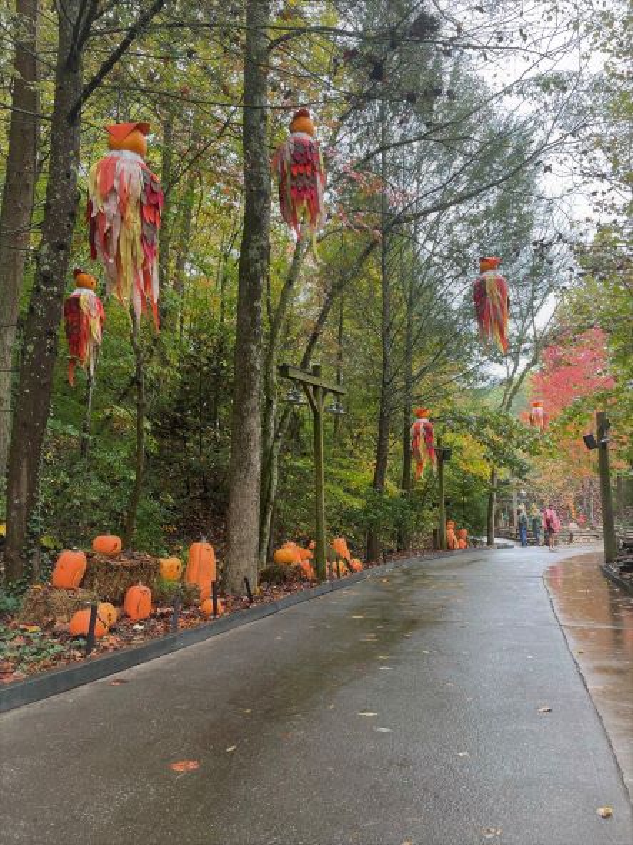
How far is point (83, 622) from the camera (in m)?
6.234
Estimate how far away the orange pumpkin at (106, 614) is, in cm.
666.0
